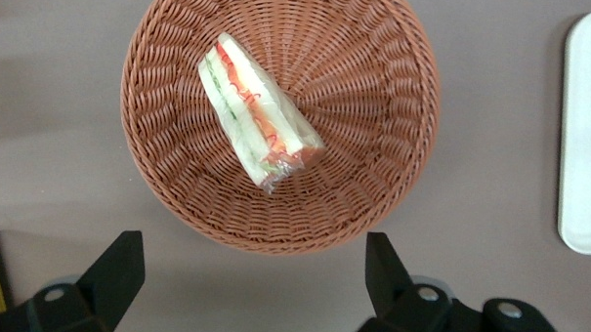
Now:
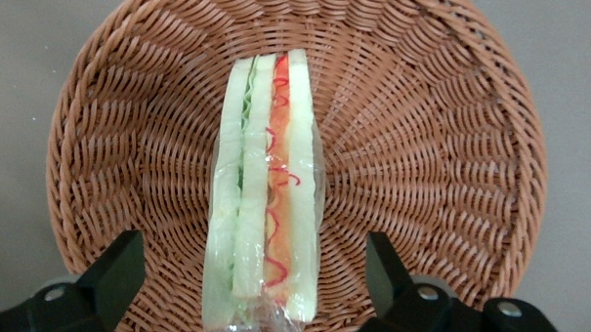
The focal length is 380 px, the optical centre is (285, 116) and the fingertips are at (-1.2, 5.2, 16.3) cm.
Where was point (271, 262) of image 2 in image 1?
[268, 137]
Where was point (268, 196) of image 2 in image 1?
[250, 112]
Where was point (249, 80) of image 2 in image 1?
[209, 69]
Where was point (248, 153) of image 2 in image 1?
[230, 101]
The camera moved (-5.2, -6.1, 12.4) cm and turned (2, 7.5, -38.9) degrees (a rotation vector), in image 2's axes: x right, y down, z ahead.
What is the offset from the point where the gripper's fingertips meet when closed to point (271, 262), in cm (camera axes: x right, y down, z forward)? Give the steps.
Match in image 1: (268, 137)
Lens distortion: small
With the camera's turn undone = (268, 137) rotated by (-2, -7.5, 38.9) degrees = (207, 118)
Shift in y = 118 - 262 = -144 px
Pixels from centre = 118 - 116 = 2 px
Depth = (focal length * move down - pixels from centre * move ahead) / shift = (380 * (-6.1) - 2 * 12.4) / (-144) = (-2318 - 24.8) / (-144) = -2342.8 / (-144) = 16.3 cm
Right of the camera = (x - centre x) * depth / focal length = (271 - 285) * 16.3 / 380 = -0.6 cm
Down from the camera = (y - centre y) * depth / focal length = (262 - 116) * 16.3 / 380 = 6.3 cm
Offset = (right, down, depth) - fingertips = (-0.6, 6.3, 16.3) - (-1.2, 5.2, 16.3) = (0.6, 1.1, 0.0) cm
Would the fingertips close on that exact spot? yes
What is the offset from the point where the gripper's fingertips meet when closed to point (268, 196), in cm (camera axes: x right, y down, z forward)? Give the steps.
Match in image 1: (250, 112)
Lens distortion: small
With the camera's turn undone = (250, 112) rotated by (-2, -7.5, 38.9) degrees = (209, 86)
Shift in y = 86 - 196 = -110 px
Pixels from centre = 86 - 116 = -30 px
Depth = (focal length * move down - pixels from centre * move ahead) / shift = (380 * (-6.1) - (-30) * 12.4) / (-110) = (-2318 - (-372)) / (-110) = -1946 / (-110) = 17.7 cm
Right of the camera = (x - centre x) * depth / focal length = (268 - 285) * 17.7 / 380 = -0.8 cm
Down from the camera = (y - centre y) * depth / focal length = (196 - 116) * 17.7 / 380 = 3.7 cm
Offset = (right, down, depth) - fingertips = (-0.8, 3.7, 17.7) - (-1.2, 5.2, 16.3) = (0.4, -1.5, 1.4) cm
Would the fingertips close on that exact spot? no
